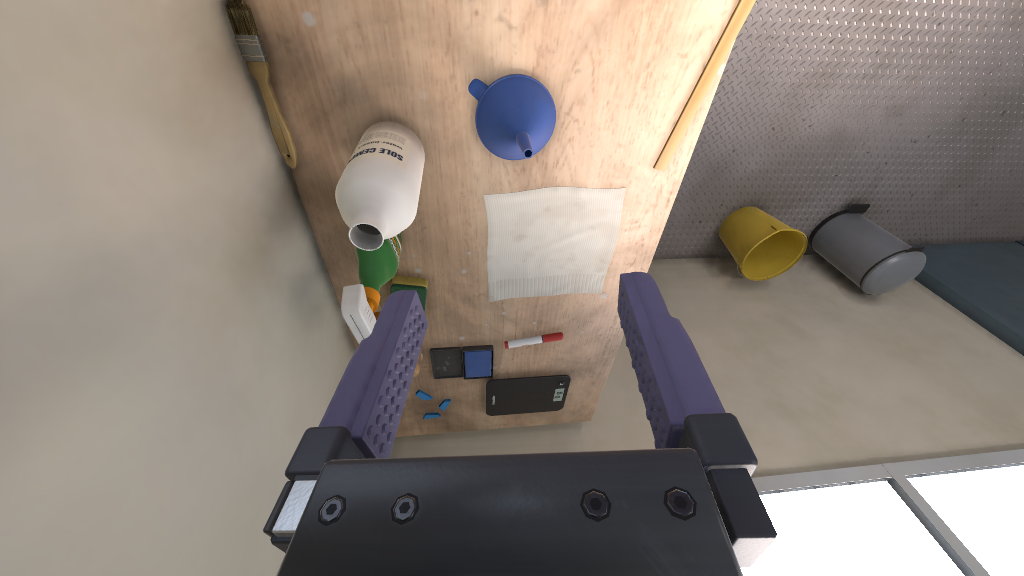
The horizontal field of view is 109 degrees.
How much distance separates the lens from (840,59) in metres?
1.36

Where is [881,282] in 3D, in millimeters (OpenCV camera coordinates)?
(1646, -24, 1643)

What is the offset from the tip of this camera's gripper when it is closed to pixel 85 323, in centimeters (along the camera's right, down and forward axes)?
(-28.7, 2.0, 11.7)

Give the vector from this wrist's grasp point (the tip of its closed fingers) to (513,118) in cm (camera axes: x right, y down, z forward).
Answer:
(0.0, -22.1, 34.2)

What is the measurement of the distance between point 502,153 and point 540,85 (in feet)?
0.33

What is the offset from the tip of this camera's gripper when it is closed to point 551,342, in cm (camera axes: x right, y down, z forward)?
(9.1, 12.5, 74.1)

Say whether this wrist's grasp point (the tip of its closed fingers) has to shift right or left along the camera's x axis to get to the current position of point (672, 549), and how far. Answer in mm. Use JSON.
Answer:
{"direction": "right", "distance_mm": 21}

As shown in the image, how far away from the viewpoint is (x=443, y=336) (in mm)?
815

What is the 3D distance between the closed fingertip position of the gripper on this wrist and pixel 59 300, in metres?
0.30

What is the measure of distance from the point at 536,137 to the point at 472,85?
0.356 ft

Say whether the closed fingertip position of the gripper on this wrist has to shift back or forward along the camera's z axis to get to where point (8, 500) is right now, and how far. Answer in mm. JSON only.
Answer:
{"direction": "forward", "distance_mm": 72}

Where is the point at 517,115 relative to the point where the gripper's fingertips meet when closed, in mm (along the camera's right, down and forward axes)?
(5, -225, 342)

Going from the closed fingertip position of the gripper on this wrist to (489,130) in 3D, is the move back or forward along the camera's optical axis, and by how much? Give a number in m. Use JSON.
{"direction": "forward", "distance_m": 0.374}

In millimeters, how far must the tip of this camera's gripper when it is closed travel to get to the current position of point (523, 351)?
767

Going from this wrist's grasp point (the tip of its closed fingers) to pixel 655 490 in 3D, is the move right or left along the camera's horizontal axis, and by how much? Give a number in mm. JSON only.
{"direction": "right", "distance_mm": 21}

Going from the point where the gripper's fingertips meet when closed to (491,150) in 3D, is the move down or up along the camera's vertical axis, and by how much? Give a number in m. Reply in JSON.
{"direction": "up", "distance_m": 0.206}

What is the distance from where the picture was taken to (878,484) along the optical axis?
3.605ft

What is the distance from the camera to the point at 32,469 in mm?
214

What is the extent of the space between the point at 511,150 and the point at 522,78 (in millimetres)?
90

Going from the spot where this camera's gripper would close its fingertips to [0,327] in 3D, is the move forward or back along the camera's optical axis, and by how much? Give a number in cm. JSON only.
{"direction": "forward", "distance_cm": 7.2}
